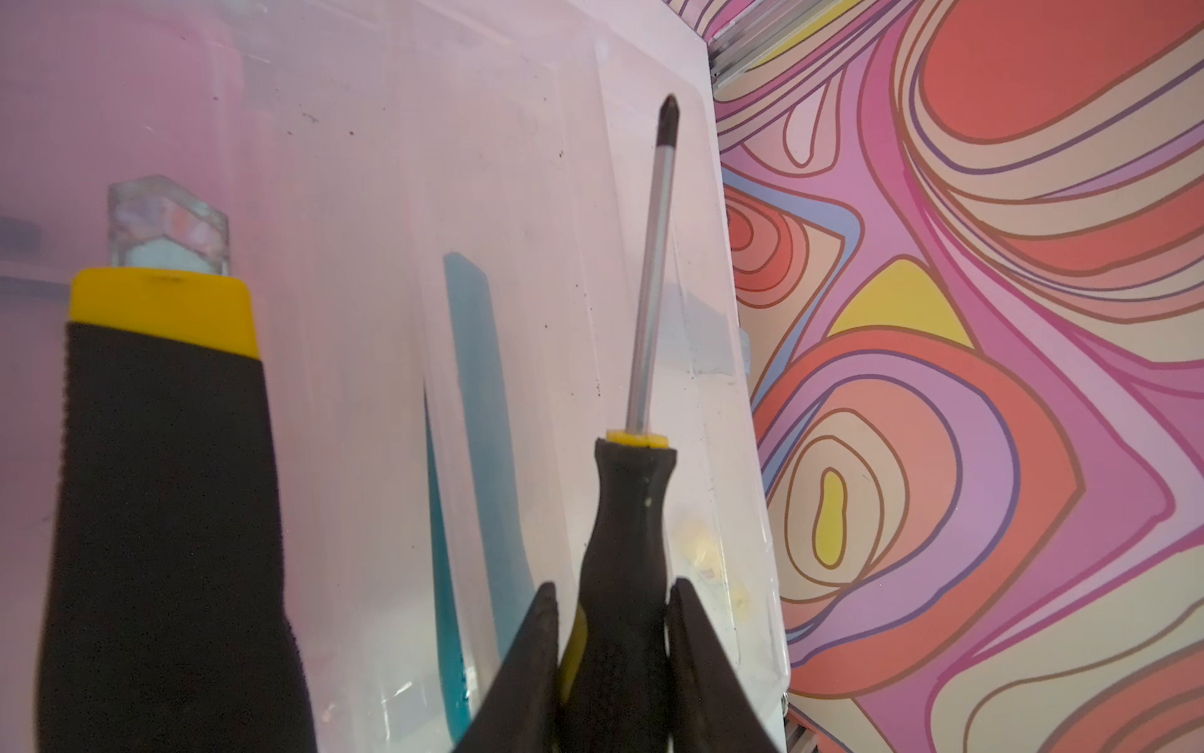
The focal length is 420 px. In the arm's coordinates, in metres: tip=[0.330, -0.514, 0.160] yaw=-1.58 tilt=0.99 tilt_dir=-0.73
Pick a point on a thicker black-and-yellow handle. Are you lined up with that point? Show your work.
Thicker black-and-yellow handle: at (164, 487)
Going straight down, the gripper lands at: (602, 613)
Offset right in the image ≈ -0.072 m
Offset up in the image ≈ 0.026 m
Image right, in the arm's axes = (cos(yaw), sin(yaw)) = (cos(-1.58), sin(-1.58)) = (-0.009, -1.000)
Image up, in the arm's axes = (-sin(yaw), cos(yaw)) = (1.000, -0.009)
Move = offset right · image right + offset up · image up = -0.072 · (-0.009, -1.000) + 0.026 · (1.000, -0.009) = (0.027, 0.072) m
Target = tip + move = (0.330, -0.514) + (0.027, 0.072) = (0.357, -0.442) m
Length of the move = √(0.027² + 0.072²) = 0.077 m
Lined up (within 0.02 m)? 0.077 ≥ 0.02, so no
